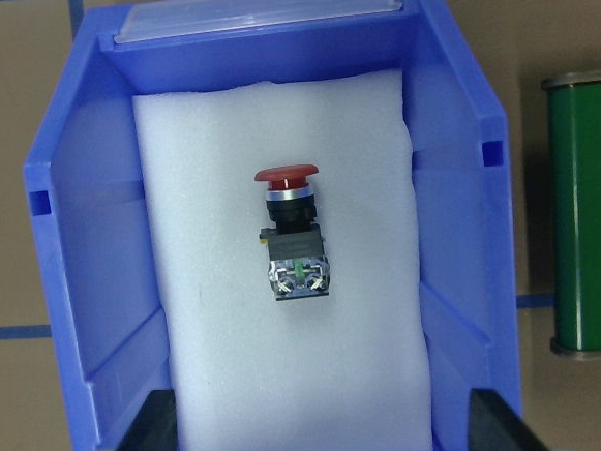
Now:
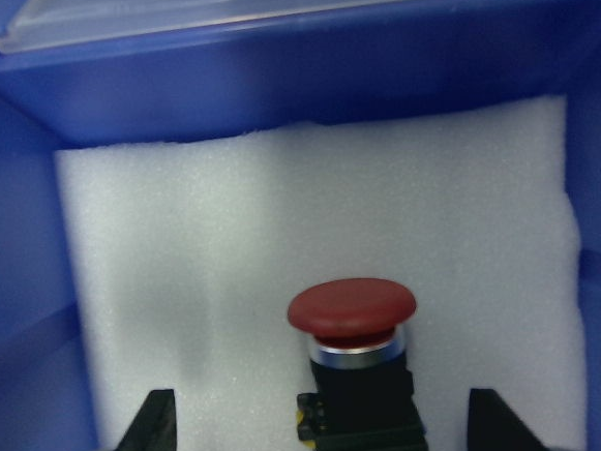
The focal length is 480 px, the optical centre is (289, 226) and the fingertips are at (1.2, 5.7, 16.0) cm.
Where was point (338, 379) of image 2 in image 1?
[279, 206]
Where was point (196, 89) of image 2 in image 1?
[209, 63]
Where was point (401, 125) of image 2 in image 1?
[316, 84]
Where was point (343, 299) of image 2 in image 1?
[282, 168]
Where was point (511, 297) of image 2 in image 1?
[375, 177]
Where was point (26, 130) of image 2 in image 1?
[121, 84]
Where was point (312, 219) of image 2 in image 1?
[269, 135]
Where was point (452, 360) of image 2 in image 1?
[344, 212]
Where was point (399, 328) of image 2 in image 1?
[310, 181]
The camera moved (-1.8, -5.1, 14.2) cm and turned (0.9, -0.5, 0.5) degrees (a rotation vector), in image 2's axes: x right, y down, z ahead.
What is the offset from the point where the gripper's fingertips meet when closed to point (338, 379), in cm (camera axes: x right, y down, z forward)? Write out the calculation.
Match in image 1: (279, 206)
Lens distortion: small
With the camera's turn undone = (279, 206) rotated by (-0.9, 0.5, -0.5) degrees = (283, 214)
Shift in y = 214 - 379 = -165 px
Pixels from centre = 214 - 226 = -12 px
Depth = (focal length * move down - pixels from centre * move ahead) / shift = (480 * (-5.1) - (-12) * 14.2) / (-165) = (-2448 - (-170.4)) / (-165) = -2277.6 / (-165) = 13.8 cm
Right of the camera = (x - centre x) * depth / focal length = (338 - 289) * 13.8 / 480 = 1.4 cm
Down from the camera = (y - centre y) * depth / focal length = (379 - 226) * 13.8 / 480 = 4.4 cm
Offset = (right, down, depth) - fingertips = (1.4, 4.4, 13.8) - (1.2, 5.7, 16.0) = (0.2, -1.3, -2.2) cm
Between the fingers? maybe
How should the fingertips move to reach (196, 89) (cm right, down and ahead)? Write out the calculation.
Match in image 1: (209, 63)
Lens distortion: small, but the point shifts too little to triangulate reliably
Depth by eye ~ 14.1 cm
Right of the camera = (x - centre x) * depth / focal length = (196 - 289) * 14.1 / 480 = -2.7 cm
Down from the camera = (y - centre y) * depth / focal length = (89 - 226) * 14.1 / 480 = -4.0 cm
Offset = (right, down, depth) - fingertips = (-2.7, -4.0, 14.1) - (1.2, 5.7, 16.0) = (-3.9, -9.7, -1.9) cm
Between the fingers? no
